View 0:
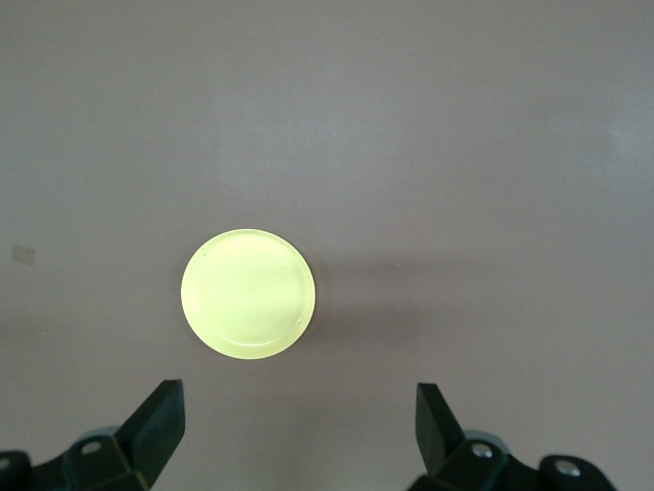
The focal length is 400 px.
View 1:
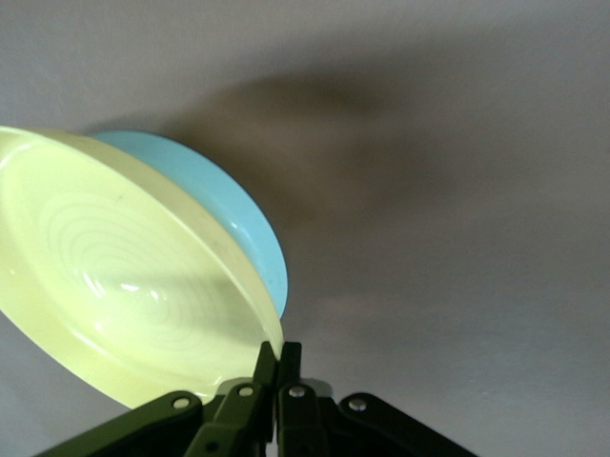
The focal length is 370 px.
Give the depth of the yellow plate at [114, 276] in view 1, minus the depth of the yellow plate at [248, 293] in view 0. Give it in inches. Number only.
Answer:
-15.2
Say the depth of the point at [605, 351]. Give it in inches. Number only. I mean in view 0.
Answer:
23.0
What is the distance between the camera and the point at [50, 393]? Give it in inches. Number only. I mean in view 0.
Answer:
22.8
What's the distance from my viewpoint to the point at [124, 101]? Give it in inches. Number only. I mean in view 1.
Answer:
7.9
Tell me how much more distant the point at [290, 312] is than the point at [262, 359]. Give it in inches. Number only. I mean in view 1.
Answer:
4.3
